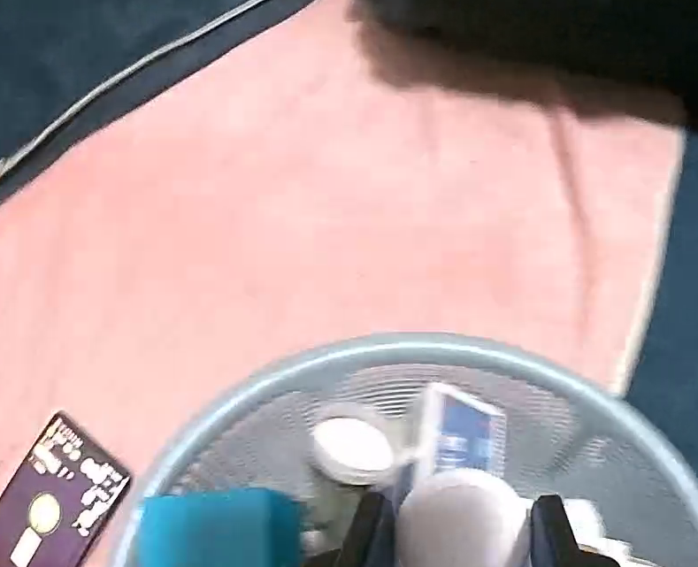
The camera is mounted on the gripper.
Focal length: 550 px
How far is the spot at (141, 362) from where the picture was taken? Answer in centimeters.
Close to 31.0 centimeters.
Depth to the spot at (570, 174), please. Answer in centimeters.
The spot at (570, 174) sits about 40.0 centimeters away.
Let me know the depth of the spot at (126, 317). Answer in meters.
About 0.328 meters.
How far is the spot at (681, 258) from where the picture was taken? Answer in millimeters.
Somewhere near 350 millimeters.
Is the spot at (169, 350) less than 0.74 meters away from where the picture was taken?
Yes
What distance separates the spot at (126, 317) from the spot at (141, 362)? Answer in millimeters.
It comes to 35 millimeters.
